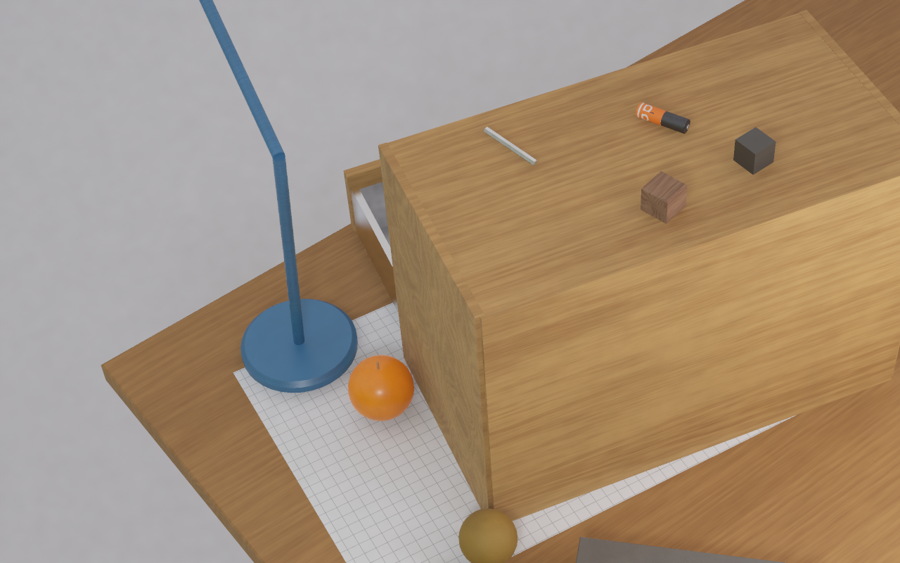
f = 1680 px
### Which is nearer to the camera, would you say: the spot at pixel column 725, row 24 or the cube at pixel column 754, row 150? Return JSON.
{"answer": "cube at pixel column 754, row 150"}

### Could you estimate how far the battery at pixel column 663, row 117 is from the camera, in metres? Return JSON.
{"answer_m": 1.55}

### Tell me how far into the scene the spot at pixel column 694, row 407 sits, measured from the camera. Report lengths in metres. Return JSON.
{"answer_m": 1.63}

